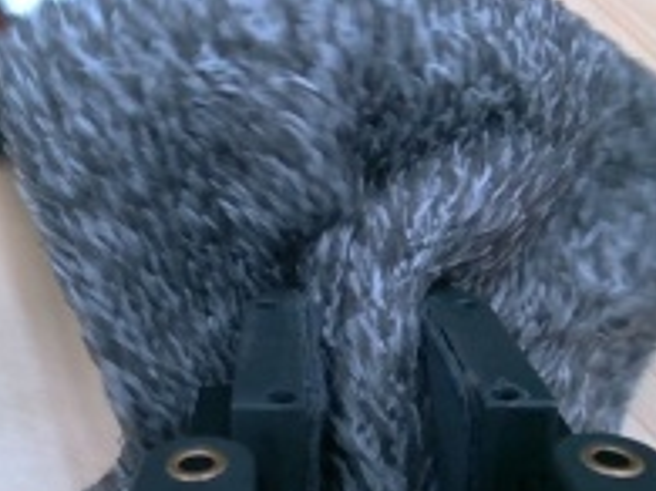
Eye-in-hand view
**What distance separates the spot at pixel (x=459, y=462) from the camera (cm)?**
Approximately 7.7 cm

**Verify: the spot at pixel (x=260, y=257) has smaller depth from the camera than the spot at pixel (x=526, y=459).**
No

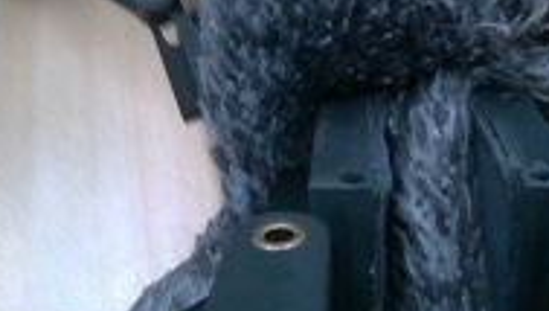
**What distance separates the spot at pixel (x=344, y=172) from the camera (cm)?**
Approximately 7.7 cm

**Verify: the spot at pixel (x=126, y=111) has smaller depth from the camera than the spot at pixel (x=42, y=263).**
No

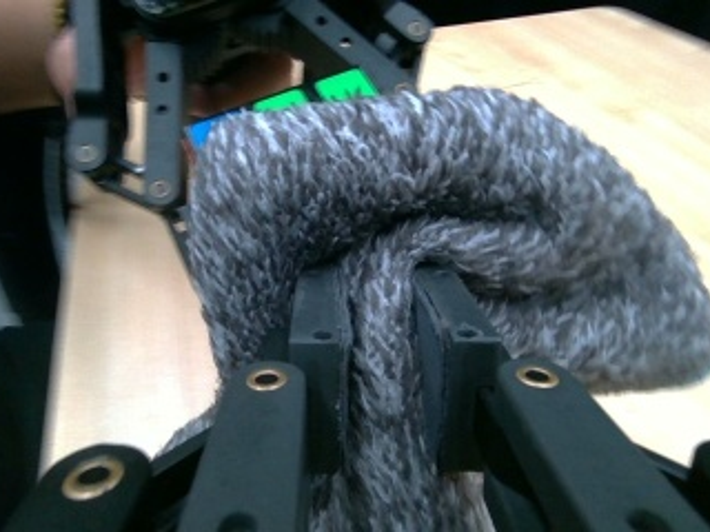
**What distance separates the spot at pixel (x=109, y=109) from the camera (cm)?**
Approximately 13.4 cm

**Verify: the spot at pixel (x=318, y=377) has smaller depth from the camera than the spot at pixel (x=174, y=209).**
Yes

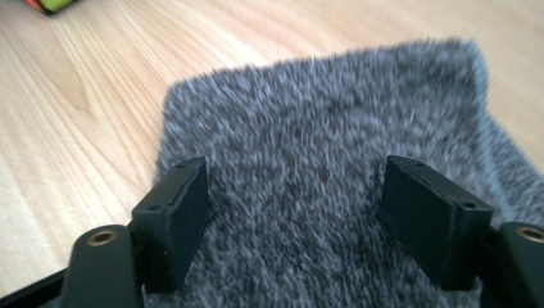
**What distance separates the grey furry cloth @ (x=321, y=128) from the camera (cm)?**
Approximately 11.8 cm

